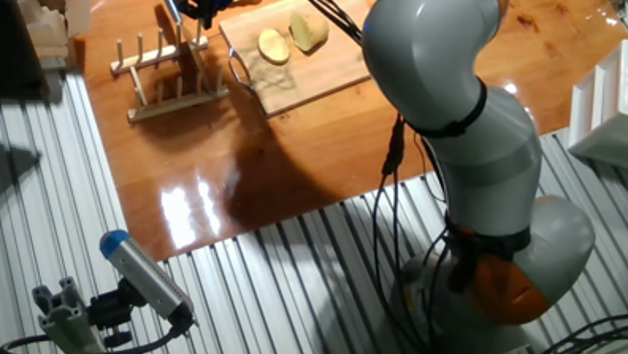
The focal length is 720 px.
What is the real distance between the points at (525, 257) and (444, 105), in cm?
25.0
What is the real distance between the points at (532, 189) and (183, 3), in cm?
64.4
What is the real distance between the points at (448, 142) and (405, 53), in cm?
15.2
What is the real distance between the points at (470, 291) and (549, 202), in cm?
18.0
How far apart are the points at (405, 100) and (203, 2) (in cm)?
50.9
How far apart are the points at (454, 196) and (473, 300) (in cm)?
14.5
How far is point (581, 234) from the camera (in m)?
0.997
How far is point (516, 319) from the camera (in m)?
0.955
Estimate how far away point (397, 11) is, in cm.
83.4
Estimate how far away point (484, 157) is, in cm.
90.0
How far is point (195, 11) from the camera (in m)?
1.289
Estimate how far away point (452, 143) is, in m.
0.900
